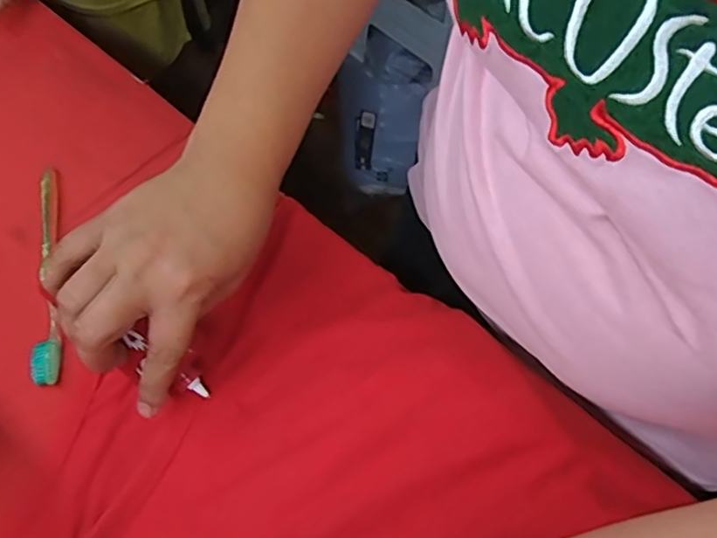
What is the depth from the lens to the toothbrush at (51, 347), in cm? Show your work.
Edges: (46, 168), (45, 386)
Real size parallel to the image plane ≈ 16.2 cm
Size in pixels = sqrt((46 - 45)^2 + (386 - 168)^2) = 218 px
Focal length ≈ 600 px
Depth = focal length * real size / size in pixels = 600 * 16.2 / 218 = 44.6 cm
